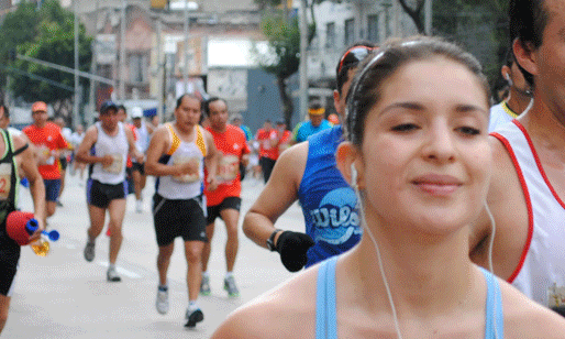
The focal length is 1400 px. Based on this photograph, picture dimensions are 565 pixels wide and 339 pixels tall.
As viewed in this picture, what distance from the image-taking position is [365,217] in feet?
7.14

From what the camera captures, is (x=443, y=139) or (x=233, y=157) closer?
(x=443, y=139)

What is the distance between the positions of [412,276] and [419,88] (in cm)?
28

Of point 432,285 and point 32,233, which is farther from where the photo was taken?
point 32,233

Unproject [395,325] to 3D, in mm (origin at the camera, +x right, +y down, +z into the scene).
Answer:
(170, 235, 2102)

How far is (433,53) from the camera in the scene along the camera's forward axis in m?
2.17

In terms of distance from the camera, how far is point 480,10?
160 feet

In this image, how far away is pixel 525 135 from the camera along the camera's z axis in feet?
10.7

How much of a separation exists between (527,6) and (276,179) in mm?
3396

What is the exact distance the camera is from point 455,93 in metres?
2.11

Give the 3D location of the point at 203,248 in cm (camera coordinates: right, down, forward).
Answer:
(-71, 71, 1259)

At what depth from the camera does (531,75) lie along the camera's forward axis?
11.0 ft

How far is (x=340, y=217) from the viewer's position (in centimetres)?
626

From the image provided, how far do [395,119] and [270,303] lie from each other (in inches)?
13.5

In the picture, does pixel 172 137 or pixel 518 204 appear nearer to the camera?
pixel 518 204

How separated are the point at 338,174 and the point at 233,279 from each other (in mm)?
7132

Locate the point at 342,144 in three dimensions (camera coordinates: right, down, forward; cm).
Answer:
(10, -4, 225)

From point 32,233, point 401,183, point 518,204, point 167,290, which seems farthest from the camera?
point 167,290

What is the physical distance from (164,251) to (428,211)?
33.4 ft

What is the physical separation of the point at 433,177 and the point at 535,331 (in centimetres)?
31

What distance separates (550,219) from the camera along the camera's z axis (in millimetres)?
3088

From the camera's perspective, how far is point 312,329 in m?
2.11

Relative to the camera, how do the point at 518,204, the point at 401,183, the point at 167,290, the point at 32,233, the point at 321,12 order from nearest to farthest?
the point at 401,183 → the point at 518,204 → the point at 32,233 → the point at 167,290 → the point at 321,12
